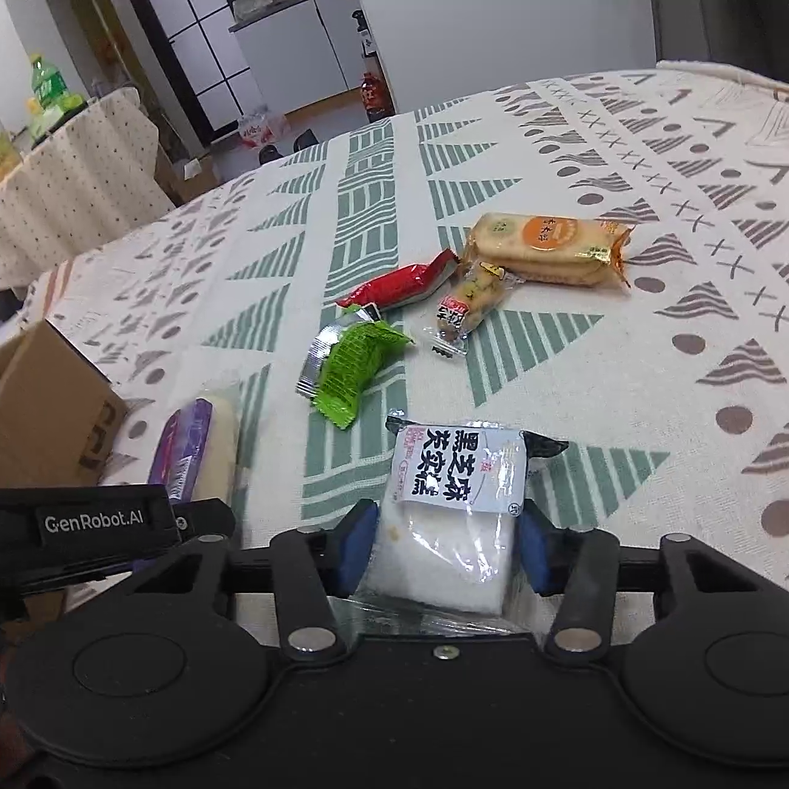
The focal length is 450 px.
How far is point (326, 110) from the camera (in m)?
2.162
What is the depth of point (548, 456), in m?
0.168
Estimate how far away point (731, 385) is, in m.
0.169
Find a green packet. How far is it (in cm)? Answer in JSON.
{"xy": [357, 357], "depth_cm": 21.0}
